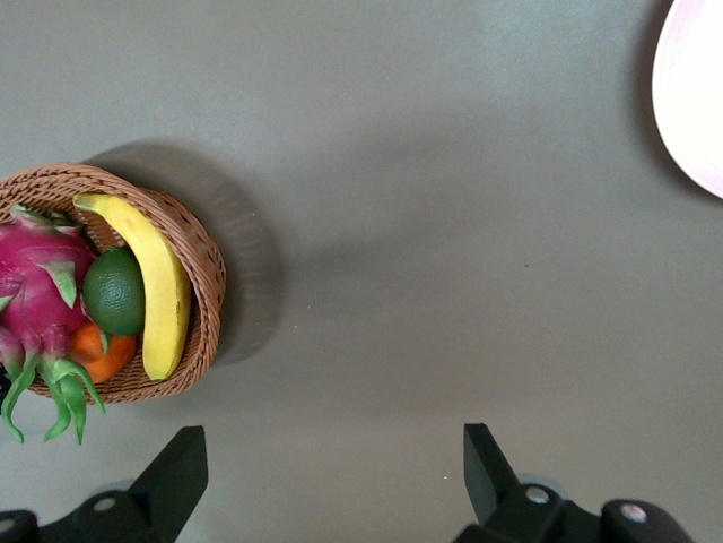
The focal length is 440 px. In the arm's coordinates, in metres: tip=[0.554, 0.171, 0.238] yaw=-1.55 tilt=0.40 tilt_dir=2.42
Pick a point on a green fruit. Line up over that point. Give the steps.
Green fruit: pixel (114, 294)
Going straight down, the gripper lands at: (426, 233)
Gap right in the picture ≈ -0.275 m
Gap up in the picture ≈ -0.056 m
Picture right, in the arm's axes = (cos(yaw), sin(yaw)) = (cos(-1.55), sin(-1.55)) = (0.021, -1.000)
Picture up, in the arm's axes = (-sin(yaw), cos(yaw)) = (1.000, 0.021)
Move = gap right · picture right + gap up · picture up = -0.275 · (0.021, -1.000) + (-0.056) · (1.000, 0.021) = (-0.062, 0.274) m
Goal = tip + move = (0.554, 0.171) + (-0.062, 0.274) = (0.492, 0.445) m
Length of the move = √((-0.062)² + 0.274²) = 0.281 m
Lined up before the move (within 0.02 m)? 0.281 ≥ 0.02, so no
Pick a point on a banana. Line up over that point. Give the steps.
Banana: pixel (166, 283)
Going straight down, the gripper lands at: (426, 233)
Gap right in the picture ≈ -0.229 m
Gap up in the picture ≈ -0.046 m
Picture right, in the arm's axes = (cos(yaw), sin(yaw)) = (cos(-1.55), sin(-1.55)) = (0.021, -1.000)
Picture up, in the arm's axes = (-sin(yaw), cos(yaw)) = (1.000, 0.021)
Move = gap right · picture right + gap up · picture up = -0.229 · (0.021, -1.000) + (-0.046) · (1.000, 0.021) = (-0.051, 0.228) m
Goal = tip + move = (0.554, 0.171) + (-0.051, 0.228) = (0.503, 0.399) m
Length of the move = √((-0.051)² + 0.228²) = 0.234 m
Lined up before the move (within 0.02 m)? 0.234 ≥ 0.02, so no
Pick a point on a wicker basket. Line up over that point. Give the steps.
Wicker basket: pixel (49, 186)
Going straight down, the gripper lands at: (426, 233)
Gap right in the picture ≈ -0.332 m
Gap up in the picture ≈ 0.040 m
Picture right, in the arm's axes = (cos(yaw), sin(yaw)) = (cos(-1.55), sin(-1.55)) = (0.021, -1.000)
Picture up, in the arm's axes = (-sin(yaw), cos(yaw)) = (1.000, 0.021)
Move = gap right · picture right + gap up · picture up = -0.332 · (0.021, -1.000) + 0.040 · (1.000, 0.021) = (0.033, 0.333) m
Goal = tip + move = (0.554, 0.171) + (0.033, 0.333) = (0.587, 0.504) m
Length of the move = √(0.033² + 0.333²) = 0.335 m
Lined up before the move (within 0.02 m)? 0.335 ≥ 0.02, so no
